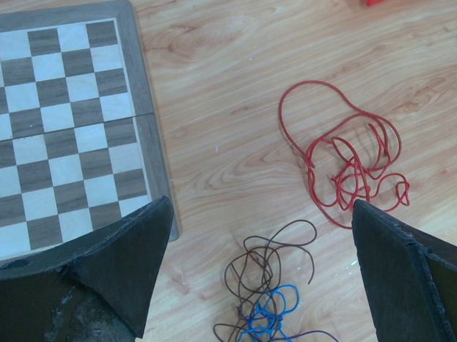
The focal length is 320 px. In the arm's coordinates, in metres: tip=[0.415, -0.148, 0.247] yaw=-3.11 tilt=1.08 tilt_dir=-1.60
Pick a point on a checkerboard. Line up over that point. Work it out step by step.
Checkerboard: pixel (46, 170)
Going straight down, the gripper lands at: (238, 220)
Error right in the image ≈ -0.205 m
Error up in the image ≈ 0.047 m
Image right, in the arm's axes = (cos(yaw), sin(yaw)) = (cos(-3.11), sin(-3.11)) = (-1.000, -0.032)
Image up, in the arm's axes = (-sin(yaw), cos(yaw)) = (0.032, -1.000)
Move = error right * image right + error up * image up = -0.205 * (-1.000, -0.032) + 0.047 * (0.032, -1.000) = (0.207, -0.040) m
Goal = tip + move = (0.415, -0.148) + (0.207, -0.040) = (0.622, -0.188) m
Distance to move = sqrt(0.207^2 + (-0.040)^2) = 0.211 m
Already lined up (within 0.02 m)? 0.211 >= 0.02, so no
